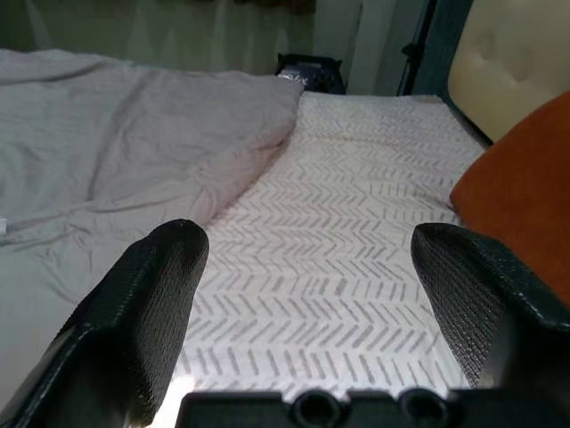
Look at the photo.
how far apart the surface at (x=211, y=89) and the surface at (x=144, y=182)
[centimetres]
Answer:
46 cm
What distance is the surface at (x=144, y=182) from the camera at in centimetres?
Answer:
60 cm
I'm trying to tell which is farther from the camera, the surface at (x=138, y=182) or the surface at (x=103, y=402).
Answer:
the surface at (x=138, y=182)
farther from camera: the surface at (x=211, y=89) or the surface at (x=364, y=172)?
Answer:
the surface at (x=211, y=89)
